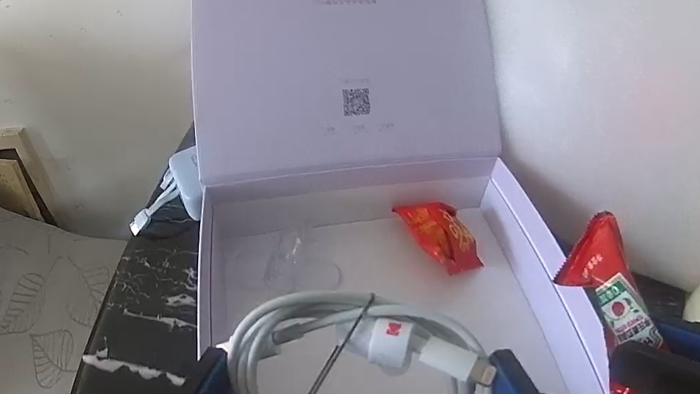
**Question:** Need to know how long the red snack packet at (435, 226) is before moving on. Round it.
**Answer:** I make the red snack packet at (435, 226) about 6 centimeters.

